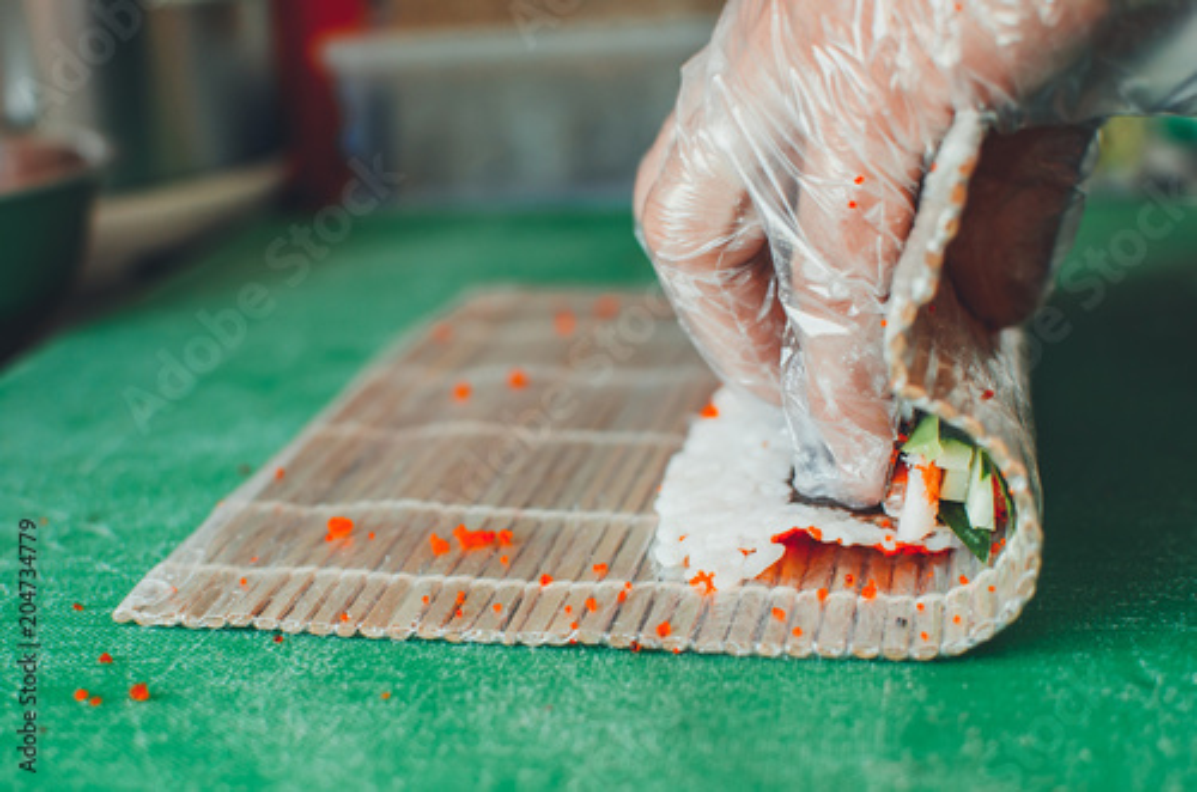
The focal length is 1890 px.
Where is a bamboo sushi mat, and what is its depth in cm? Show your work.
Position in the image: (525, 506)
Edges: (238, 491), (970, 556)
Apparent size = √((970 − 238)² + (556 − 491)²) = 735 px
Physical size ≈ 18.1 cm
Distance = focal length × physical size ÷ apparent size = 1890 × 18.1 ÷ 735 = 46.5 cm
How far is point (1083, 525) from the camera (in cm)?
45.4
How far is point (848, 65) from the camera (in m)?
0.391
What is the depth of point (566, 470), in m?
0.493
